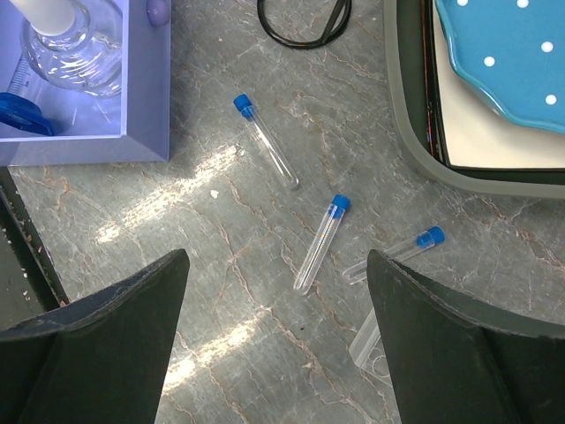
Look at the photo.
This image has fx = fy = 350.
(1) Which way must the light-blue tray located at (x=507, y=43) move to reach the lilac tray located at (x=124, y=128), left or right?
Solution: left
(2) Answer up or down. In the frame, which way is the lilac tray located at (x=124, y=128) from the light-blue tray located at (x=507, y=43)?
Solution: down
